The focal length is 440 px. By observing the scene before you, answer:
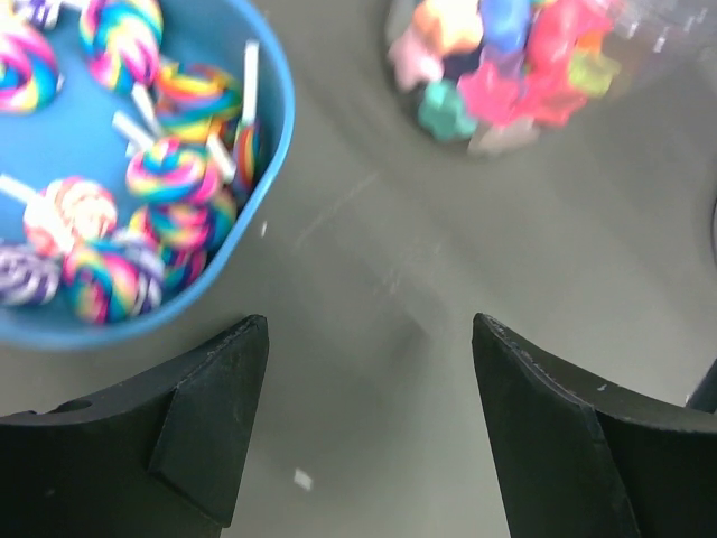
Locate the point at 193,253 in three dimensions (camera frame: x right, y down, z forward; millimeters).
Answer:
(-55, -5, 139)

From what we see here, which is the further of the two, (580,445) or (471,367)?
(471,367)

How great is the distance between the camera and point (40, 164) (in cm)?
13.4

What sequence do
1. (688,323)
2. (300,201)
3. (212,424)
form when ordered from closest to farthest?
(212,424) → (300,201) → (688,323)

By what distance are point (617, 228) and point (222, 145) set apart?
0.176 metres

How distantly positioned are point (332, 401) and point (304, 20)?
140 millimetres

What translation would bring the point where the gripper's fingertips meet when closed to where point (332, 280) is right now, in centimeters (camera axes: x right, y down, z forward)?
(-1.3, -1.5, 1.0)

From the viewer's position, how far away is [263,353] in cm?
14.6

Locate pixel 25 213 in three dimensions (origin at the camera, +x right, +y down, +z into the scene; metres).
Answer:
(-0.103, -0.017, 0.132)

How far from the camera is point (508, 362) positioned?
0.109 m

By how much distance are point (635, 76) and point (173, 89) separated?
20.9cm

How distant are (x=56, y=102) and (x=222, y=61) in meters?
0.053

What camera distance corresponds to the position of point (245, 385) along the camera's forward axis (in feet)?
0.412

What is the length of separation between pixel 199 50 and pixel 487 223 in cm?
12.3

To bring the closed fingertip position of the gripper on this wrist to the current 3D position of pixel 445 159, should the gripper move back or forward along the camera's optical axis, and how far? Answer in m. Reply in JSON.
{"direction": "forward", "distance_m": 0.027}

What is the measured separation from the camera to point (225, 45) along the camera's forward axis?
13.3 cm

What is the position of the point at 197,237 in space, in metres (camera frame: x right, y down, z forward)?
(-0.052, -0.010, 0.136)

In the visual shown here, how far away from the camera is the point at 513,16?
14.6cm

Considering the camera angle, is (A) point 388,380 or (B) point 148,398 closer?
(B) point 148,398

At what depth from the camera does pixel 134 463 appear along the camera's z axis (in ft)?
0.223

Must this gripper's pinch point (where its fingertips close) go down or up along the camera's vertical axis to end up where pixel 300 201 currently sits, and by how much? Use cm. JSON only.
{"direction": "up", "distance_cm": 4.4}

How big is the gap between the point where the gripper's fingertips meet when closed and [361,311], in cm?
1.4

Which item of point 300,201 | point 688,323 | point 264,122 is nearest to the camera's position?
point 264,122

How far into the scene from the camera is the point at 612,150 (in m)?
0.204

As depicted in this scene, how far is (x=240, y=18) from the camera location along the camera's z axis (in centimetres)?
12.2

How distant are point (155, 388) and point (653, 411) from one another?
88 millimetres

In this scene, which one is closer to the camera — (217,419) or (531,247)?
(217,419)
